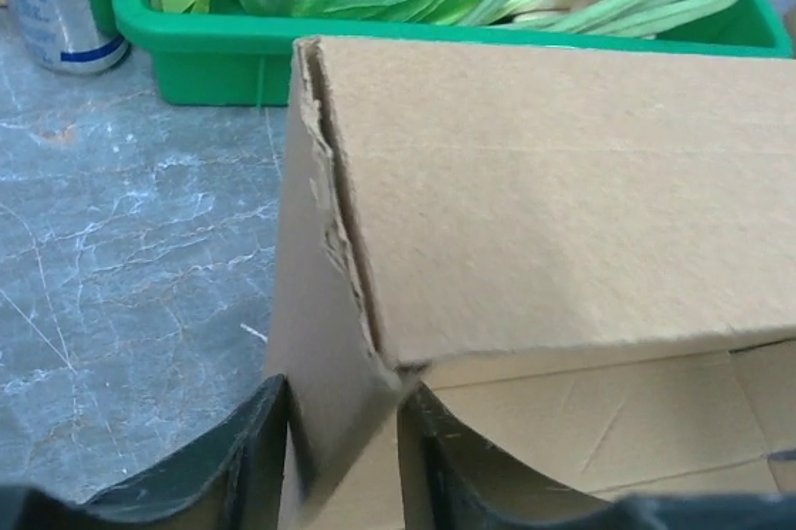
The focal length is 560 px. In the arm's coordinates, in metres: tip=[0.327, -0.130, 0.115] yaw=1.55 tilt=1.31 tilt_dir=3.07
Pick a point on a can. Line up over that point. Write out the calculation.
Can: at (49, 6)
Spot straight below the gripper: (341, 392)
Offset right in the picture: about -0.125 m
Offset up in the picture: about 0.189 m
Picture right, in the arm's axes = (cos(yaw), sin(yaw)) = (cos(1.55), sin(1.55)) = (0.021, 1.000)
Picture up, in the arm's axes = (-sin(yaw), cos(yaw)) = (-1.000, 0.021)
Move = offset right * picture right + offset up * picture up = -0.125 * (0.021, 1.000) + 0.189 * (-1.000, 0.021) = (-0.192, -0.121) m
New position = tip + move = (0.327, -0.130) + (-0.192, -0.121) = (0.135, -0.251) m
Distance to move = sqrt((-0.192)^2 + (-0.121)^2) = 0.227 m
Lined up to begin with (within 0.02 m)? 0.227 >= 0.02, so no
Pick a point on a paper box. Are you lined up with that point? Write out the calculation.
Paper box: at (547, 233)
Spot straight below the gripper: (341, 392)
Offset right in the picture: about 0.021 m
Offset up in the picture: about 0.005 m
Picture right, in the arm's axes = (cos(yaw), sin(yaw)) = (cos(1.55), sin(1.55)) = (0.021, 1.000)
Picture up, in the arm's axes = (-sin(yaw), cos(yaw)) = (-1.000, 0.021)
Move = offset right * picture right + offset up * picture up = 0.021 * (0.021, 1.000) + 0.005 * (-1.000, 0.021) = (-0.005, 0.021) m
New position = tip + move = (0.327, -0.130) + (-0.005, 0.021) = (0.322, -0.109) m
Distance to move = sqrt((-0.005)^2 + 0.021^2) = 0.022 m
Lined up (within 0.02 m)? 0.022 >= 0.02, so no
